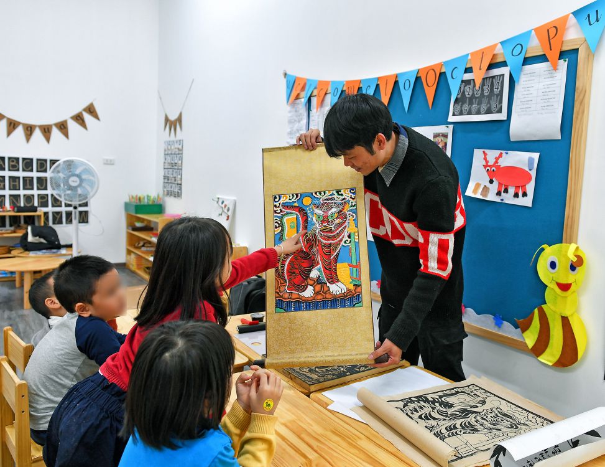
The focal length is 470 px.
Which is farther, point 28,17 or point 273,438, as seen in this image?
point 28,17

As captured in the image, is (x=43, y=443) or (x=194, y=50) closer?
(x=43, y=443)

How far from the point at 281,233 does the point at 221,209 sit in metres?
3.35

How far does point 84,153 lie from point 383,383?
6429mm

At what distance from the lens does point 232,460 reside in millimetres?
973

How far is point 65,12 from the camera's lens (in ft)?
21.3

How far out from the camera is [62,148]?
6.66m

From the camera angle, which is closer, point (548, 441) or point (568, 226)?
point (548, 441)

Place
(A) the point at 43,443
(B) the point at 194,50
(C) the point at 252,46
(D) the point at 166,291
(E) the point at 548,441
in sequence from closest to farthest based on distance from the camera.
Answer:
(E) the point at 548,441
(D) the point at 166,291
(A) the point at 43,443
(C) the point at 252,46
(B) the point at 194,50

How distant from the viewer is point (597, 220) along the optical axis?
6.02 feet

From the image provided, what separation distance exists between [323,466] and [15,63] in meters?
6.98

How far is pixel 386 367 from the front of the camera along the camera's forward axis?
1795 millimetres

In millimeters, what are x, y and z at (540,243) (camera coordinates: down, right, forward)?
(42, 1039, 2035)

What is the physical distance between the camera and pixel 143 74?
714 cm

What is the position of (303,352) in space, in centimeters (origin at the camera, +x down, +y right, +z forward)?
(44, 0, 174)

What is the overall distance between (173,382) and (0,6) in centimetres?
712

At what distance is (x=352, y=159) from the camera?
1.61m

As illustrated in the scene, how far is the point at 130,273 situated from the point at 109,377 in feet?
19.1

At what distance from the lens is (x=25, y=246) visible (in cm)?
588

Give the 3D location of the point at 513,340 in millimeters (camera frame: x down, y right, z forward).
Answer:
(493, 978, 2152)

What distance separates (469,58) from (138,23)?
20.4ft

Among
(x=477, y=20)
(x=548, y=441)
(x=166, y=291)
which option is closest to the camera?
(x=548, y=441)

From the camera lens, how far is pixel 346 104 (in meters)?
1.53
